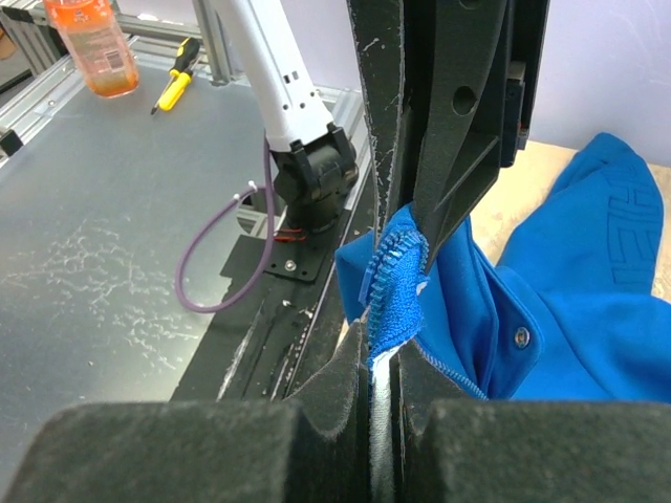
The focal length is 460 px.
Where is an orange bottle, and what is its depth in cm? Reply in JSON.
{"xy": [90, 42], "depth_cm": 68.3}
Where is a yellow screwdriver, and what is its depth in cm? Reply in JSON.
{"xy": [177, 73], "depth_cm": 78.5}
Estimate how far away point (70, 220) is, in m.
0.603
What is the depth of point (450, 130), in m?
0.165
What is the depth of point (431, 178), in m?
0.173
